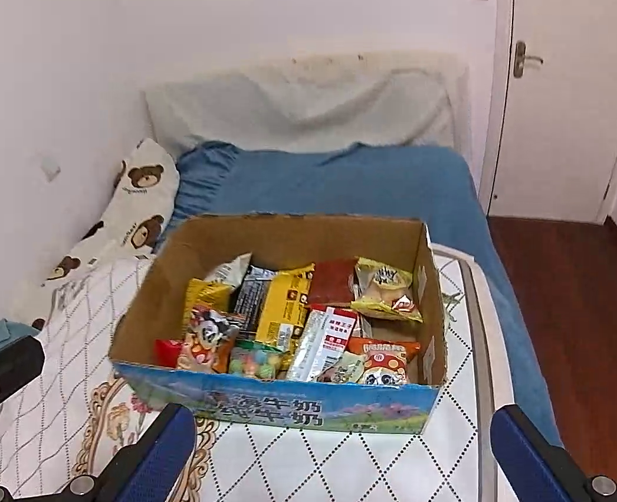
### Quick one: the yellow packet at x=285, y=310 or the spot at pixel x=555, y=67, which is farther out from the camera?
The spot at pixel x=555, y=67

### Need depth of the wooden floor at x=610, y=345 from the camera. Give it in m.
1.069m

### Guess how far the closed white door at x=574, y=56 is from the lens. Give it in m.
1.112m

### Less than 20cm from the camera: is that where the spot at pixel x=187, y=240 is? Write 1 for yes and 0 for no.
0

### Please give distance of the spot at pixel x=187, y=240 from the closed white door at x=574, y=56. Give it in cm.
168.5cm

